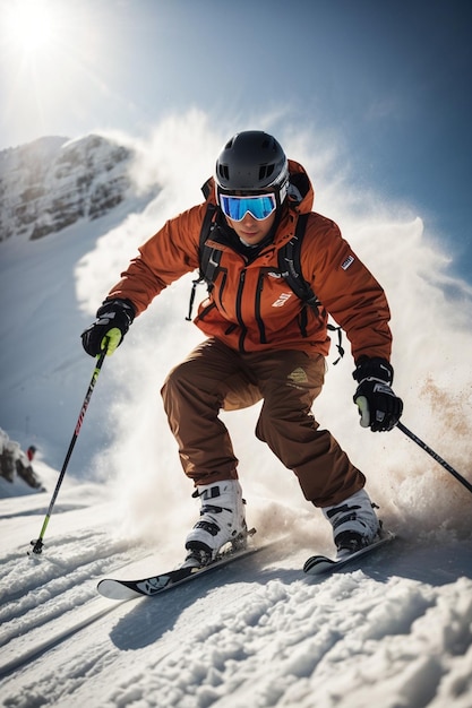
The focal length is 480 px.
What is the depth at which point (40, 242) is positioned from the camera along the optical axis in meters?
63.7

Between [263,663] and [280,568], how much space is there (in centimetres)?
94

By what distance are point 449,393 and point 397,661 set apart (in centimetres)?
221

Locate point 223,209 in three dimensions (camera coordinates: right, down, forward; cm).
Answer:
(-7, -84, 277)

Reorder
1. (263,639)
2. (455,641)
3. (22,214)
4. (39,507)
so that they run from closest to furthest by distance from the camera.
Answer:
(455,641) → (263,639) → (39,507) → (22,214)

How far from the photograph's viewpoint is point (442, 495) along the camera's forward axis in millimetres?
2393

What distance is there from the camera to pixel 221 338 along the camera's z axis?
3.17 m

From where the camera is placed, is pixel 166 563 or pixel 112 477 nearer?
pixel 166 563

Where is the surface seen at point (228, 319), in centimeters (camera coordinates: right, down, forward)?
(-5, -22, 310)

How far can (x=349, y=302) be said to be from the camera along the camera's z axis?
2.63 meters

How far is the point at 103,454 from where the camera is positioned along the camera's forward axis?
26969 millimetres

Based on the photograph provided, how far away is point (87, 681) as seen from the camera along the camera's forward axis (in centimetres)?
146

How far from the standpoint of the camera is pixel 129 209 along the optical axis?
191 ft

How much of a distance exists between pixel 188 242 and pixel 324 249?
0.93m

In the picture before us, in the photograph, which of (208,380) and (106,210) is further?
(106,210)

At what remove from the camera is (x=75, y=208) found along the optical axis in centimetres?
7075

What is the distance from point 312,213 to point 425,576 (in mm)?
1983

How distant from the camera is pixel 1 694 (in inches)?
59.6

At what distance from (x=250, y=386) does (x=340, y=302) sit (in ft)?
2.63

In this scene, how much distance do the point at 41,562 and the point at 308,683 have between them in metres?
2.06

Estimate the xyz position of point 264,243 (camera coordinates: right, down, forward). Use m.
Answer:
(0.16, -0.64, 2.76)

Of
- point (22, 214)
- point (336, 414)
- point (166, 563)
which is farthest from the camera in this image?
point (22, 214)
